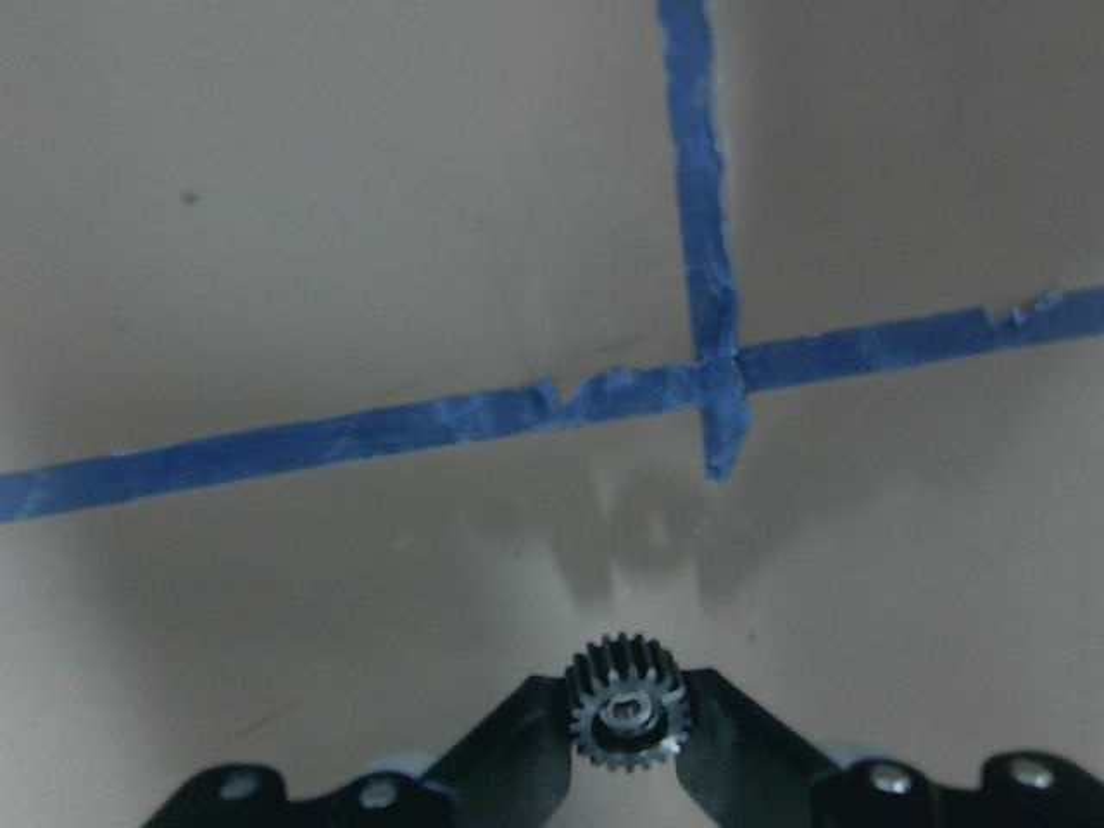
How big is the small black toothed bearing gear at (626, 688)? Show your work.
Actual size ≈ 2.3 cm
Edge pixels: (621, 633), (635, 766)
Size in the image = √((635 − 621)² + (766 − 633)²) = 134 px
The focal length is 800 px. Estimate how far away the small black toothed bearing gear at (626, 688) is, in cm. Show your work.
Depth = focal length × actual size / size in the image = 800 × 2.3 / 134 = 13.7 cm
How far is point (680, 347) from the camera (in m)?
0.169
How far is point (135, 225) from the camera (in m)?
0.155
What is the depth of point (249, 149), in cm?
15.2
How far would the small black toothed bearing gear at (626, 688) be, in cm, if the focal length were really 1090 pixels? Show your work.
Depth = focal length × actual size / size in the image = 1090 × 2.3 / 134 = 18.7 cm
